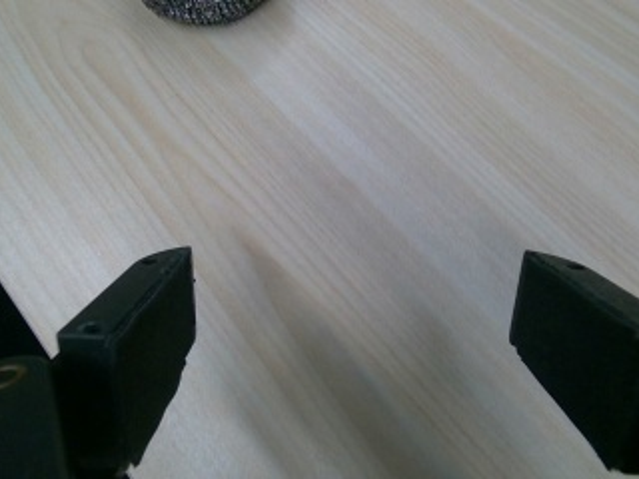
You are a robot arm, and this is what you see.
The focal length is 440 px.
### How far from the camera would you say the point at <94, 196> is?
Approximately 14.4 centimetres

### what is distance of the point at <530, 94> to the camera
Approximately 15.1 centimetres

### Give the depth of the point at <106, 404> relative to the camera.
Approximately 6.3 centimetres

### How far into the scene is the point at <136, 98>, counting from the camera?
Approximately 15.3 centimetres

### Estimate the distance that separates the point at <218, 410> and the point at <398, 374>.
Approximately 5.4 centimetres

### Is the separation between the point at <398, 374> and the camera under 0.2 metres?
Yes

